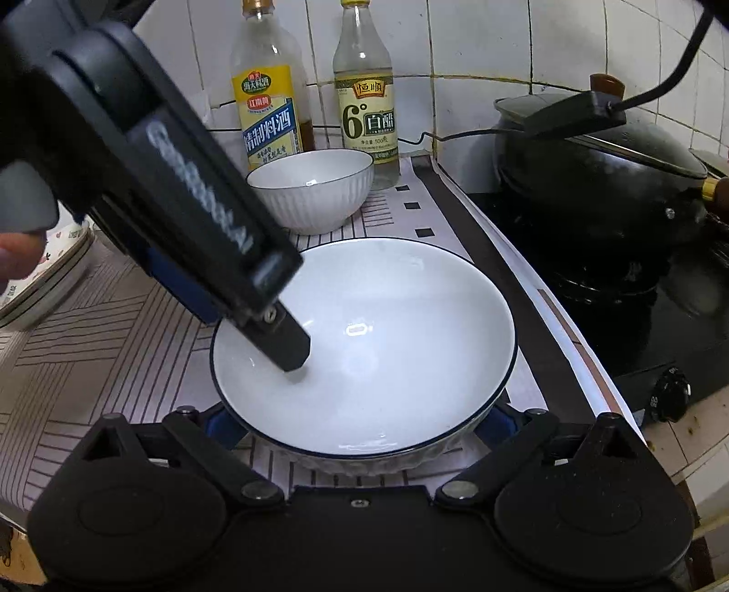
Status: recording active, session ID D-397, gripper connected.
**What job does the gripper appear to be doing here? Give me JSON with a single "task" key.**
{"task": "handling a white bowl on a kitchen counter"}

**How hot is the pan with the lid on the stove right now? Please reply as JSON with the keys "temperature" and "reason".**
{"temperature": null, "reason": "A photo can't show how hot the pan is."}

**closer to camera: the surface at (327, 41) or the black lidded wok near (602, 173)?**
black lidded wok near (602, 173)

**Which of these two is further from the camera: the surface at (159, 299), the surface at (597, 558)?**
surface at (159, 299)

**How far is the surface at (120, 368) from me, looking through this camera in centimeters?**
20.8

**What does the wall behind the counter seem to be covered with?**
White ceramic tiles

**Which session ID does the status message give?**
D-397

**What depth does the camera see the surface at (524, 75) at in centimeters?**
32.8

